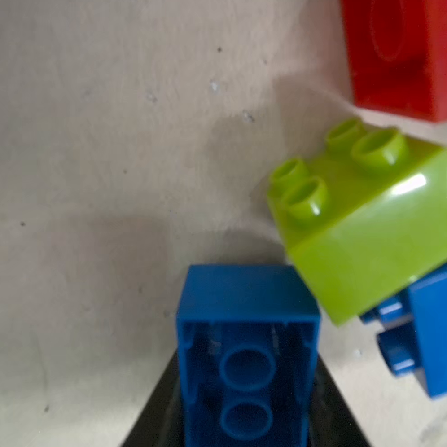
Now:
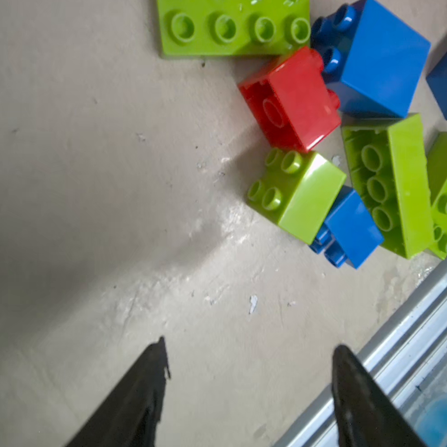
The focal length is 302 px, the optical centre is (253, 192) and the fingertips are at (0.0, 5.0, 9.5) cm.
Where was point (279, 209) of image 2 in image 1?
[313, 224]
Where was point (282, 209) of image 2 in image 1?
[319, 227]
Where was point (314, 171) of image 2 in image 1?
[423, 186]
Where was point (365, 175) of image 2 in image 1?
out of view
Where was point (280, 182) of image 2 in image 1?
[336, 175]
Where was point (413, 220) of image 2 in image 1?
out of view
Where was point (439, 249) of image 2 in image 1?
out of view
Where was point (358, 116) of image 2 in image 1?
out of view
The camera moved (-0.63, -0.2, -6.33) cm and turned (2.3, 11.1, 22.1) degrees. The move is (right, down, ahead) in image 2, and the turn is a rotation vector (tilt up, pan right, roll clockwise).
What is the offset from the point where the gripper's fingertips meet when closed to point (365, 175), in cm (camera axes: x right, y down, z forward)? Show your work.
Match in image 1: out of view, so can't triangulate
Depth by eye ~ 15.6 cm
Right of the camera = (x - centre x) * depth / focal length = (365 - 253) * 15.6 / 302 = 5.8 cm
Down from the camera = (y - centre y) * depth / focal length = (175 - 192) * 15.6 / 302 = -0.9 cm
From the fingertips = (right, down, depth) - fingertips = (5.8, -0.9, 15.6) - (0.0, 5.0, 9.5) = (5.8, -5.9, 6.1) cm
Would closing now pinch that exact spot? no
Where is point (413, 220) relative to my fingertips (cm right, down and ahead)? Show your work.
Match in image 1: out of view, so can't triangulate
Depth by eye ~ 15.1 cm
Right of the camera = (x - centre x) * depth / focal length = (413 - 253) * 15.1 / 302 = 8.0 cm
Down from the camera = (y - centre y) * depth / focal length = (220 - 192) * 15.1 / 302 = 1.4 cm
From the fingertips = (right, down, depth) - fingertips = (8.0, 1.4, 15.1) - (0.0, 5.0, 9.5) = (8.0, -3.6, 5.6) cm
Would closing now pinch that exact spot? no
